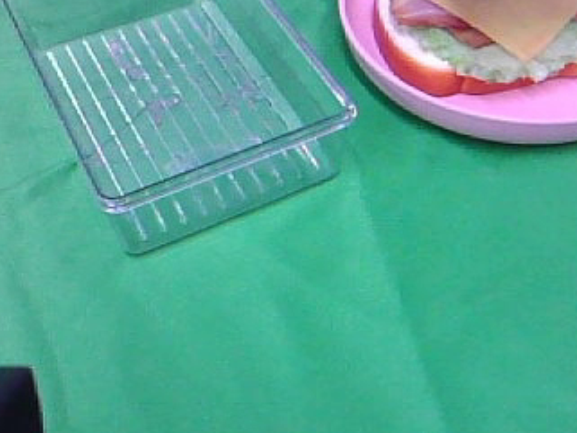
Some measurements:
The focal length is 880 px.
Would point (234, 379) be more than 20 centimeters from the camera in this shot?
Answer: yes
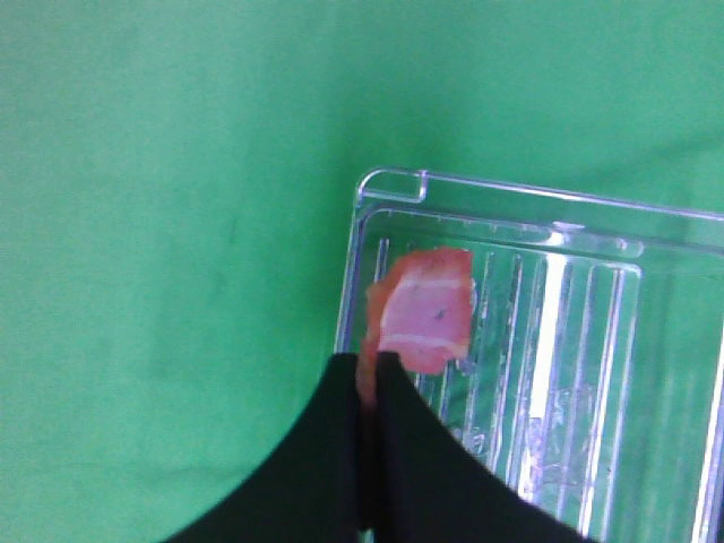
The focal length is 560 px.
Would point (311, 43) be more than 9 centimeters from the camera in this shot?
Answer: yes
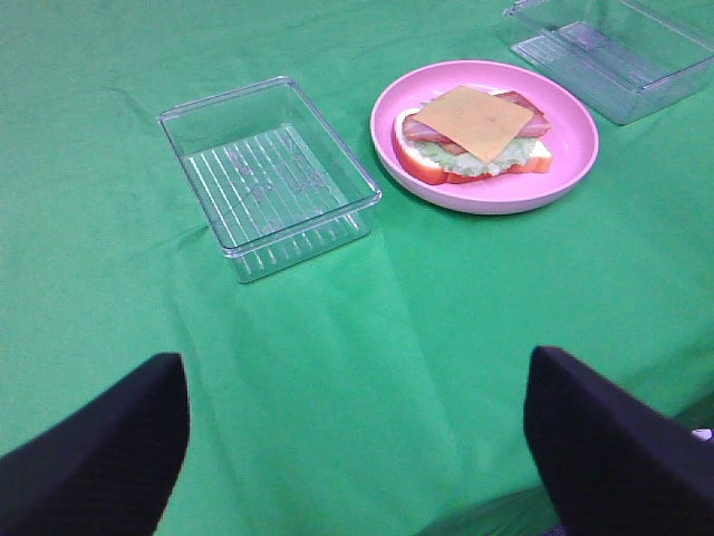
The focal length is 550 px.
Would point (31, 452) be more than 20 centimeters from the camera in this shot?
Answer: no
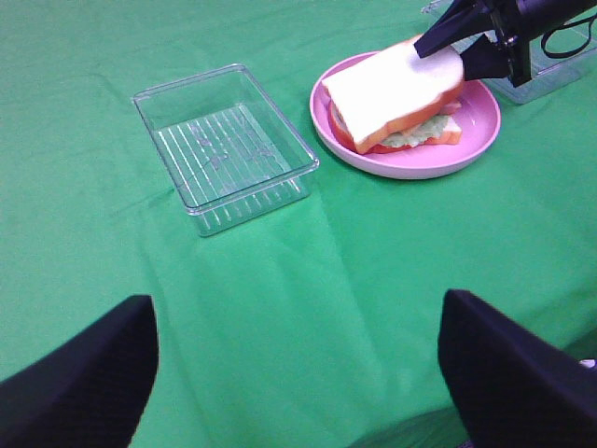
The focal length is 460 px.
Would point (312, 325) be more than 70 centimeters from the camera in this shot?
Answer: no
